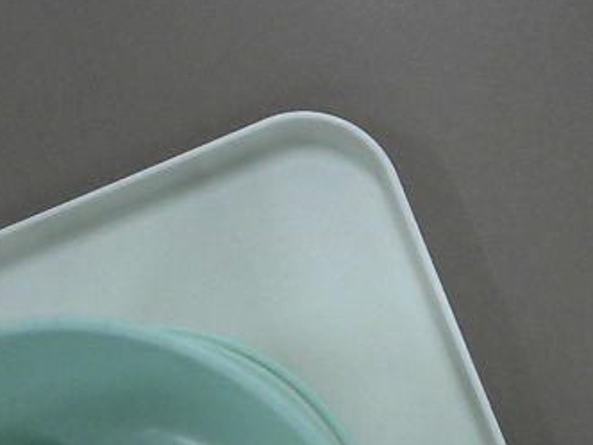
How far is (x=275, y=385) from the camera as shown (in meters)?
0.25

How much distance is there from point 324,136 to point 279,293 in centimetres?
5.7

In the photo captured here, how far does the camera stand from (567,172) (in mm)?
278

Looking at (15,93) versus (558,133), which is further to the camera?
(15,93)

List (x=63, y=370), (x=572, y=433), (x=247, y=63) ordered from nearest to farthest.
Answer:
1. (x=63, y=370)
2. (x=572, y=433)
3. (x=247, y=63)

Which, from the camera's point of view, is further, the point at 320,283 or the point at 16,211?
the point at 16,211

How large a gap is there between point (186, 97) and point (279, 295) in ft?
0.26

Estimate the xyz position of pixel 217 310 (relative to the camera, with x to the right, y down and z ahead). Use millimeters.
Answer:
(-28, 31, 294)

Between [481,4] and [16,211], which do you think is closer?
[481,4]

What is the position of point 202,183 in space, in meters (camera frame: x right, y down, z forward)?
(-0.033, -0.014, 0.296)

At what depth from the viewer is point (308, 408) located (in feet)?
0.91

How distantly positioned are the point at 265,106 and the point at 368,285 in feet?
0.24

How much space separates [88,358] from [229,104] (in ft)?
0.39

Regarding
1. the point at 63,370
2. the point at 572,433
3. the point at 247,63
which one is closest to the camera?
the point at 63,370

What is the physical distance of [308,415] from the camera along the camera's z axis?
0.26m

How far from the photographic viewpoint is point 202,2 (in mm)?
302

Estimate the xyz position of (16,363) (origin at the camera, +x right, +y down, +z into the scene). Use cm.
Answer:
(-6.9, 3.5, 21.0)

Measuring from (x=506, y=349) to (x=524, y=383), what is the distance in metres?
0.01

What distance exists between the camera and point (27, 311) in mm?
306

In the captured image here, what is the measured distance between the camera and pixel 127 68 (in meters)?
0.30

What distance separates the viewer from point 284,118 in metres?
0.28

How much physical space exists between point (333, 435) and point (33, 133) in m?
0.15

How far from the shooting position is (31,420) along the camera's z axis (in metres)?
0.22
